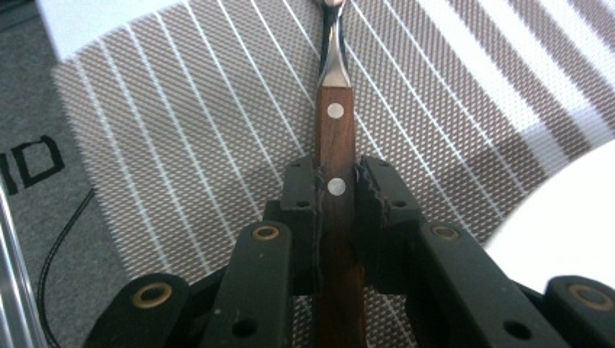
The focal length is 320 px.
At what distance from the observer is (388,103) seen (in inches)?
4.88

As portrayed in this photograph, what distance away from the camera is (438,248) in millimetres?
66

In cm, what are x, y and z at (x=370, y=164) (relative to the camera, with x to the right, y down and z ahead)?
(1.8, -0.3, 9.3)

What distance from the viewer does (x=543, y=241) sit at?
3.18 inches

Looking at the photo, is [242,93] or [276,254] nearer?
[276,254]

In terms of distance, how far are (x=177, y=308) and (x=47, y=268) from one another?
91.8cm

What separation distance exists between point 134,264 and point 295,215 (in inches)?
2.92

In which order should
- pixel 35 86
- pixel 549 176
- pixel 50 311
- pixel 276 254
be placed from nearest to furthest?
1. pixel 276 254
2. pixel 549 176
3. pixel 50 311
4. pixel 35 86

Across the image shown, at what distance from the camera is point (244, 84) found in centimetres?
12.6

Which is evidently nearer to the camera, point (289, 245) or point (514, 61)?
point (289, 245)

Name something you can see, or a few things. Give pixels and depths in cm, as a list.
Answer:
- metal utensil [334,109]: 10.0 cm

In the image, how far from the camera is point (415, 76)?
126mm

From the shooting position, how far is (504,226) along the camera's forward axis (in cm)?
8.0

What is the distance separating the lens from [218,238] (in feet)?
0.378

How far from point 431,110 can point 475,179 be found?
0.031m

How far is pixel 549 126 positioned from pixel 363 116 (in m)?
0.072

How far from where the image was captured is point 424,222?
75mm

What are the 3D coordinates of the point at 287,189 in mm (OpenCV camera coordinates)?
(-5, 4, 84)
